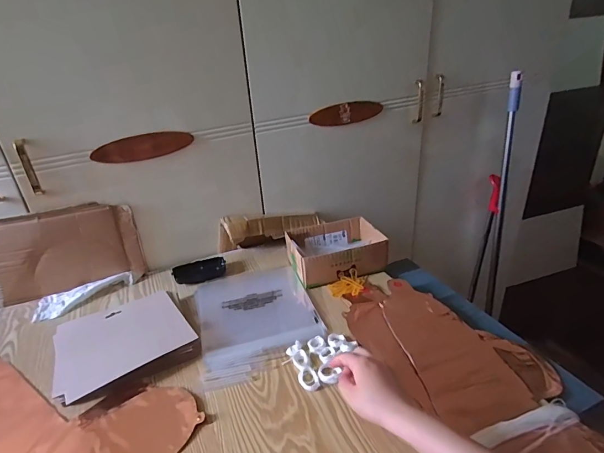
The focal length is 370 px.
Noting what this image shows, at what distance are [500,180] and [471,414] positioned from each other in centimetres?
87.1

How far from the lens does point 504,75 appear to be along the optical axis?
1030 millimetres

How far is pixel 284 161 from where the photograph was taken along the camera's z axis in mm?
885

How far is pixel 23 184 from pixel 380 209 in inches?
33.42

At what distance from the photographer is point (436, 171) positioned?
4.204 feet

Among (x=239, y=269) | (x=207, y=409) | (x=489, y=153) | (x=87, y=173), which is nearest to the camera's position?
(x=207, y=409)

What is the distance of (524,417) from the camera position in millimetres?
471

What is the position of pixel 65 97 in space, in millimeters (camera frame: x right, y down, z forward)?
(-431, -235, 645)

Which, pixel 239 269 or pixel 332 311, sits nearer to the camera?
pixel 332 311

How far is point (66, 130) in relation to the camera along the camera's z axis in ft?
2.15

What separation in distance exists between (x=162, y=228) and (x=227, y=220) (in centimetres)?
14.7

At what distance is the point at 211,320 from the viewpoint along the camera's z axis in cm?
67.5

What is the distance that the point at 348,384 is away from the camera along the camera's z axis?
0.45 m

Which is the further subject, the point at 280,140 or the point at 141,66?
the point at 280,140

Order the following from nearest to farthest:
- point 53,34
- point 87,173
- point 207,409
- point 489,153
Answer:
point 207,409 < point 53,34 < point 87,173 < point 489,153

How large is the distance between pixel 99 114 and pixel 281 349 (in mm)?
556

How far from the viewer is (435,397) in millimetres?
510

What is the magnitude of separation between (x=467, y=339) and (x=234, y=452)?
1.276 feet

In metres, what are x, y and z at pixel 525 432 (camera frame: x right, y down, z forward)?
(0.270, 0.251, 0.462)

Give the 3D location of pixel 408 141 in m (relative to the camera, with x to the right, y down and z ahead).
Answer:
(0.287, -0.231, 1.014)

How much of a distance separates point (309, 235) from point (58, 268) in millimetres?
534

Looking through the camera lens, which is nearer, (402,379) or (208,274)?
(402,379)

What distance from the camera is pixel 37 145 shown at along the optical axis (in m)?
0.64
